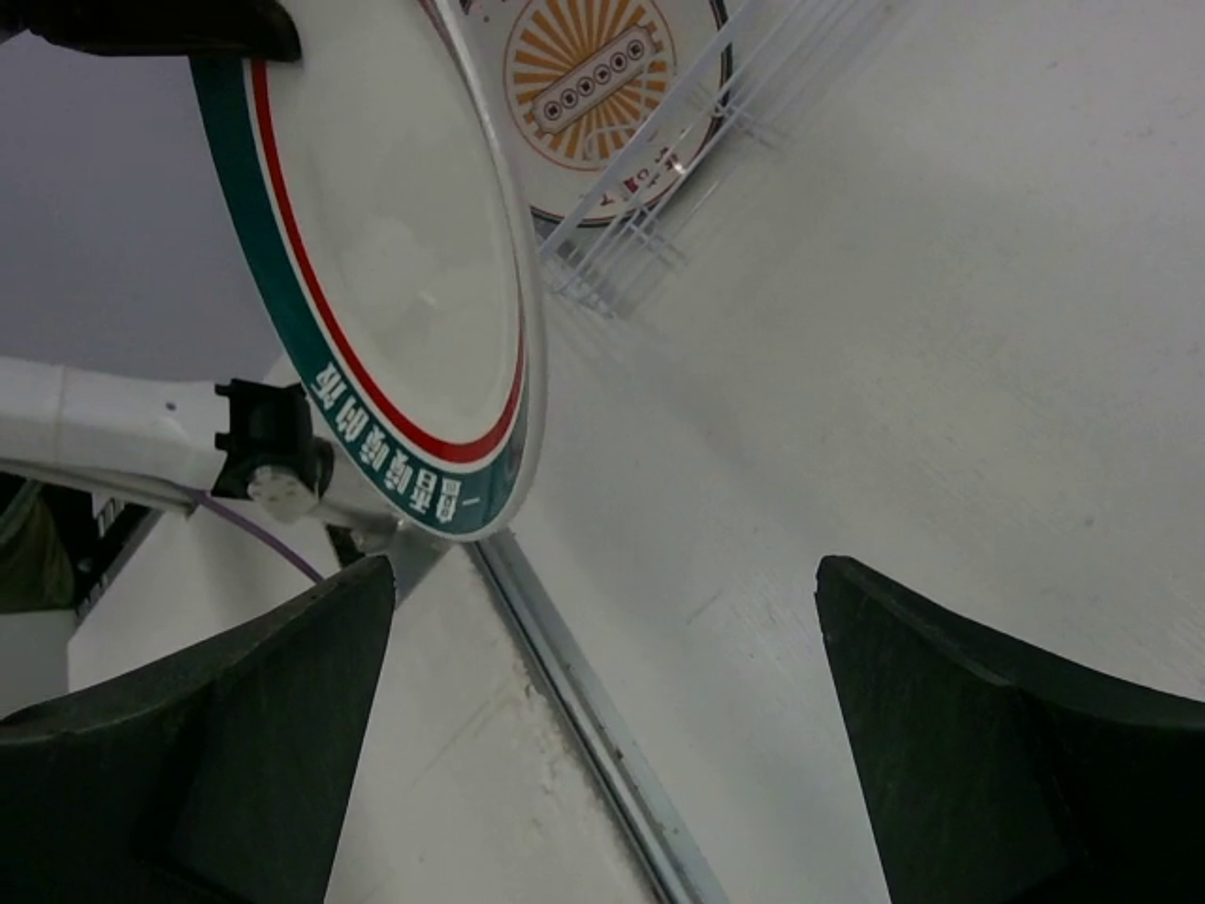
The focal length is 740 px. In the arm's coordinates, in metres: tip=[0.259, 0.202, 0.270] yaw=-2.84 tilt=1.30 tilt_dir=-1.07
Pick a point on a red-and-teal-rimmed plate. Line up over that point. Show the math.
Red-and-teal-rimmed plate: pixel (379, 208)
Spot straight below the gripper: (939, 684)
Offset right in the picture ~ -0.082 m
Offset up in the picture ~ 0.130 m
Picture right, in the arm's axes = (cos(yaw), sin(yaw)) = (cos(-2.84), sin(-2.84)) = (-0.955, -0.297)
Picture up, in the arm's axes = (-sin(yaw), cos(yaw)) = (0.297, -0.955)
Move = offset right * picture right + offset up * picture up = -0.082 * (-0.955, -0.297) + 0.130 * (0.297, -0.955) = (0.117, -0.100) m
Target = tip + move = (0.259, 0.202) + (0.117, -0.100) = (0.376, 0.102) m
Length of the move = sqrt(0.117**2 + (-0.100)**2) = 0.154 m
Lined up before the move (within 0.02 m)? 0.154 >= 0.02, so no
